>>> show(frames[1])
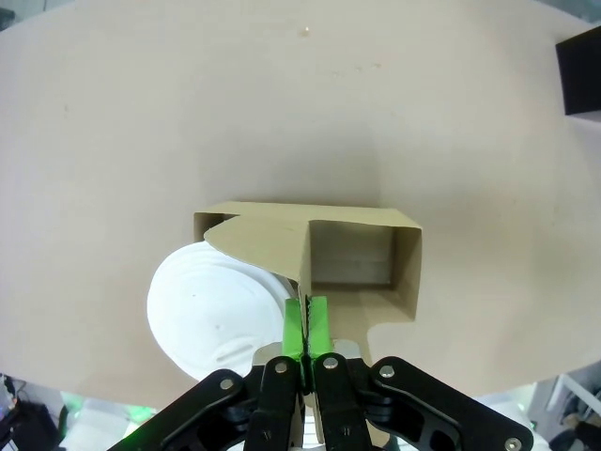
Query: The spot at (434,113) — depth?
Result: 365 mm.
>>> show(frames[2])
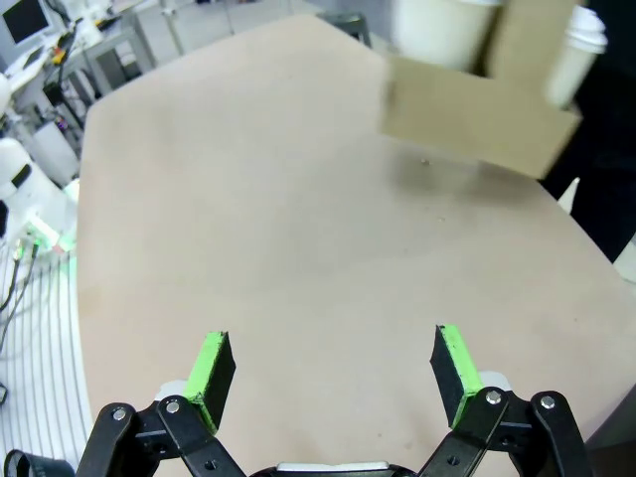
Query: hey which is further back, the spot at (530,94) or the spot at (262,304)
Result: The spot at (262,304).
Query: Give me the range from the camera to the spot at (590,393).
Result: 257 mm.
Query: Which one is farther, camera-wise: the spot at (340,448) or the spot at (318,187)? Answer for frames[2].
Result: The spot at (318,187).
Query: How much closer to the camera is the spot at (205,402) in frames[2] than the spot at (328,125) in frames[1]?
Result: 269 mm.
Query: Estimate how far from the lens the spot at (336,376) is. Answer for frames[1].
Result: 97 mm.
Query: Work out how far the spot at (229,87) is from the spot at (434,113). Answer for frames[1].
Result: 239 mm.
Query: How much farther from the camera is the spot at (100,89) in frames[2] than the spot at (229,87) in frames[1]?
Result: 1536 mm.
